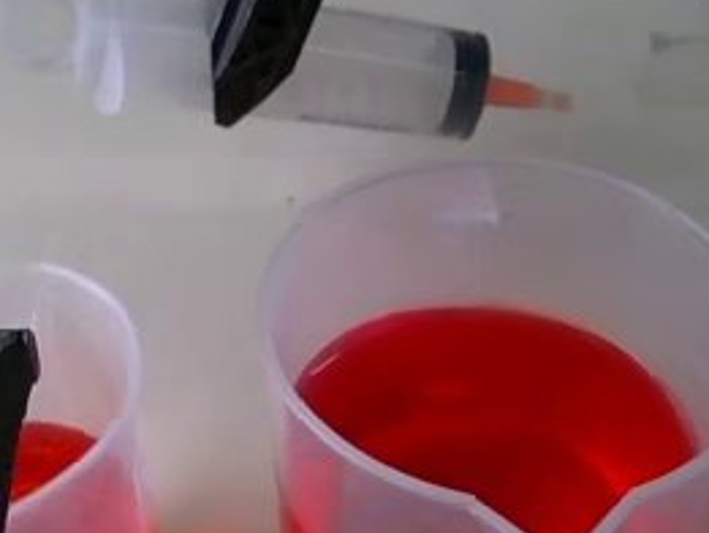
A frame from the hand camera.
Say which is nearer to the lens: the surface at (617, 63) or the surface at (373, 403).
The surface at (373, 403), it seems.
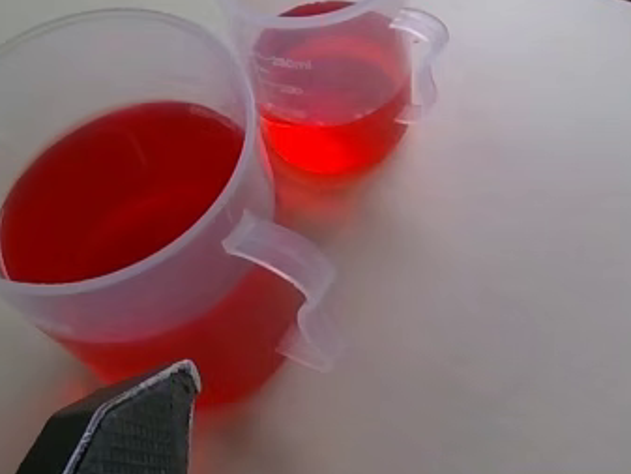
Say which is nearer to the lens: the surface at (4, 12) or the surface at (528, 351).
The surface at (528, 351), it seems.
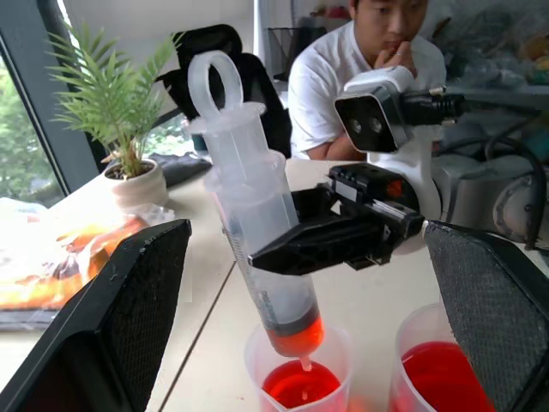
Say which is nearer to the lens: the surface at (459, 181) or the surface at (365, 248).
The surface at (365, 248), it seems.
